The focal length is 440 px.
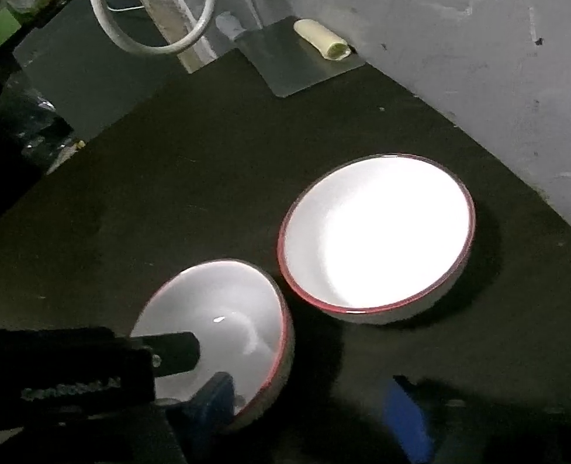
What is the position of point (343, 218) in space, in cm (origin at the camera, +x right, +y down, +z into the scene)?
(2.6, -0.6, 19.8)

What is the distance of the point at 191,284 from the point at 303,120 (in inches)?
6.21

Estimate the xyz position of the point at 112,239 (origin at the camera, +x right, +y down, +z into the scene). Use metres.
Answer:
(-0.133, 0.004, 0.314)

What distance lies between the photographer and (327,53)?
33.6 cm

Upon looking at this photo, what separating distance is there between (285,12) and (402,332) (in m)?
0.418

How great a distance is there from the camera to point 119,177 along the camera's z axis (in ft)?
1.218

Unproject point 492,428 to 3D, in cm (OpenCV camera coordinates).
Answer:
(4.1, 3.8, 7.3)

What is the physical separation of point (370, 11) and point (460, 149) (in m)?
0.118

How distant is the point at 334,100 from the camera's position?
1.000 ft

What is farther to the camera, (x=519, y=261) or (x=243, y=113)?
(x=243, y=113)

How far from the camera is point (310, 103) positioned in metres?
0.314

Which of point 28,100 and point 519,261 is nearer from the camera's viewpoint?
point 519,261

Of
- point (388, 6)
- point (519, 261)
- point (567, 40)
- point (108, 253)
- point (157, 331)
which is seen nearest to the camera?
point (567, 40)

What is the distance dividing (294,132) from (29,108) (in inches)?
60.87

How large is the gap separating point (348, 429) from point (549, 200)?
145mm

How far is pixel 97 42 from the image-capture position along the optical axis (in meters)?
0.900

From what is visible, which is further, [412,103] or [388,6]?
[412,103]

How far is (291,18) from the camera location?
17.10 inches

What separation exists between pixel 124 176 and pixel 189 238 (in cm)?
13.8

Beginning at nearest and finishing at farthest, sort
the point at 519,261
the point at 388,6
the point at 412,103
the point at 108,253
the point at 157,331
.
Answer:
the point at 519,261 → the point at 157,331 → the point at 388,6 → the point at 412,103 → the point at 108,253

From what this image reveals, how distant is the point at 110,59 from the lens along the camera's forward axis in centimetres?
93.9

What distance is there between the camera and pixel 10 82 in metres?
1.395

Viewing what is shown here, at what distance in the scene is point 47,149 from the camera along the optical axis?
1436 millimetres
